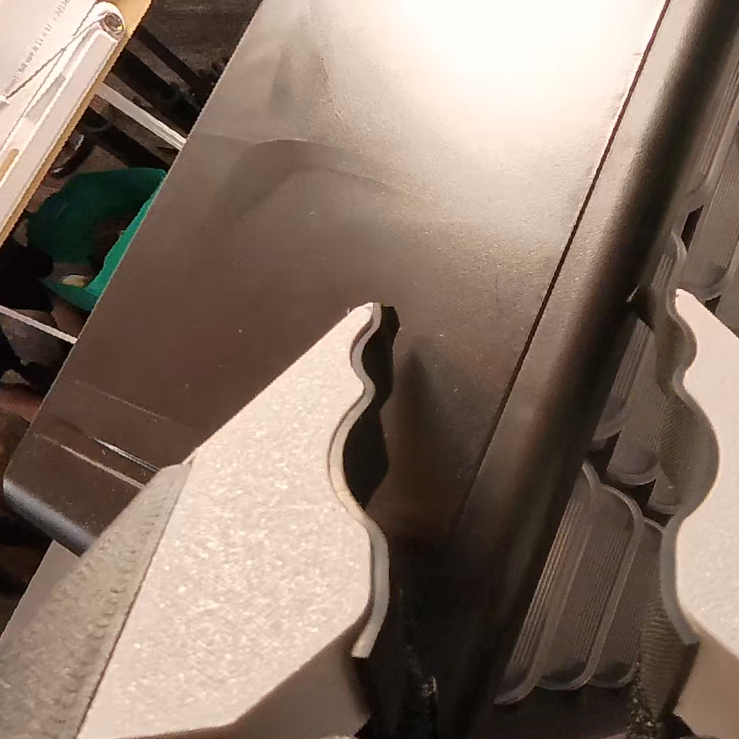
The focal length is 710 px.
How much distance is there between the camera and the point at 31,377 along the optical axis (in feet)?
7.438

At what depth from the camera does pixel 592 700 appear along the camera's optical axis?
19.7 centimetres

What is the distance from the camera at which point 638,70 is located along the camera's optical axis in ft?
0.488

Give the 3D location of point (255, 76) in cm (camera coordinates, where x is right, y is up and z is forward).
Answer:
(-3.1, 9.0, 23.2)

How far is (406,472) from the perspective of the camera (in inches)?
5.77

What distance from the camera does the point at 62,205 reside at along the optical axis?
214.1 cm

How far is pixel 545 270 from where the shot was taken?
144mm

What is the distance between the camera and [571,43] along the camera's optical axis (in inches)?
6.40

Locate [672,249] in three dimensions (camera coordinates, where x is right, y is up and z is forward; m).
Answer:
(0.070, 0.028, 0.151)

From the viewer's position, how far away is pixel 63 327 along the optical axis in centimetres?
220.2

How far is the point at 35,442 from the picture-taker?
224 millimetres
